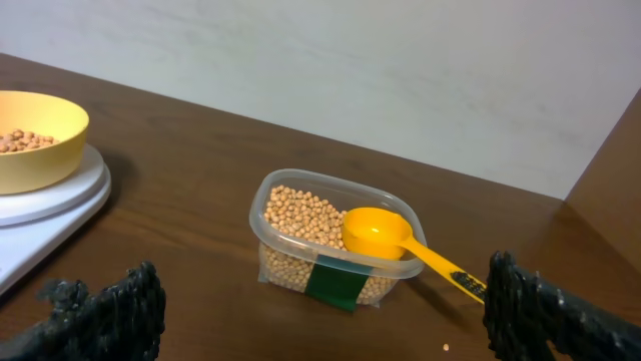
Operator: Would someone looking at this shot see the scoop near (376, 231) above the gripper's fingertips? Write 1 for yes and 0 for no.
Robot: 1.
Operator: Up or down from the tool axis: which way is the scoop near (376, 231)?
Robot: Down.
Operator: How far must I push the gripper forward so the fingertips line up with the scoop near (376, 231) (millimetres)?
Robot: Around 197 mm.
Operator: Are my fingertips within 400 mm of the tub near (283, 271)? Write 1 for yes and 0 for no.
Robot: 1
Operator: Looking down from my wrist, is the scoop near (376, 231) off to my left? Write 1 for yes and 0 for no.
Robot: 0
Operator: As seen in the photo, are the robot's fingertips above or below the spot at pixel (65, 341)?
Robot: Above.
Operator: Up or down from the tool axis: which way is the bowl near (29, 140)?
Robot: Down.
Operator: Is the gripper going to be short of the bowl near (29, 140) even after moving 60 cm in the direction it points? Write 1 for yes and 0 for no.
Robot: 0
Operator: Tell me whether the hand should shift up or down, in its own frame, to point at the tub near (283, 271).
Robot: Down.
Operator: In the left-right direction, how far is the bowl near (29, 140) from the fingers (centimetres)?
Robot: 28.4 cm to the left.
